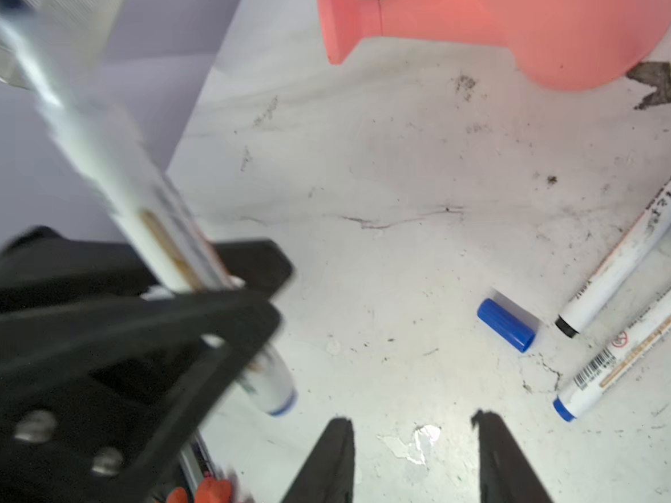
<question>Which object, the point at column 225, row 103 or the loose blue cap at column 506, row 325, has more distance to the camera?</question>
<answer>the point at column 225, row 103</answer>
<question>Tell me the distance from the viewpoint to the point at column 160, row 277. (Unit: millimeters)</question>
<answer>approximately 109 mm</answer>
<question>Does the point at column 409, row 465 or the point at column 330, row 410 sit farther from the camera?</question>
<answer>the point at column 330, row 410</answer>
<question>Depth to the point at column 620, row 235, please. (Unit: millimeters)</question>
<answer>approximately 184 mm</answer>
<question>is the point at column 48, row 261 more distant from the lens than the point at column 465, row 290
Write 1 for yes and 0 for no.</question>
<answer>0</answer>
